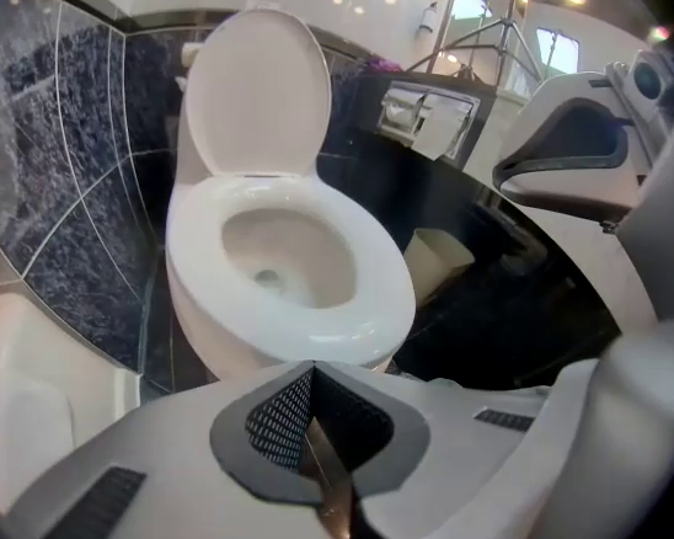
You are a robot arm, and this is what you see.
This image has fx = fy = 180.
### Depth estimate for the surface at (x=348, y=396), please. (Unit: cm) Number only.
7.7

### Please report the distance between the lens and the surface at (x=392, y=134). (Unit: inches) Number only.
20.4

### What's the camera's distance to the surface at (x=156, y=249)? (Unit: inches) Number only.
23.7

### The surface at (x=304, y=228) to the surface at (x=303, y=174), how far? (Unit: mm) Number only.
173

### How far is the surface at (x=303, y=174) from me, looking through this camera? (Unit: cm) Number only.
47.7

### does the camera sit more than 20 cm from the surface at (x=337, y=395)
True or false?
False

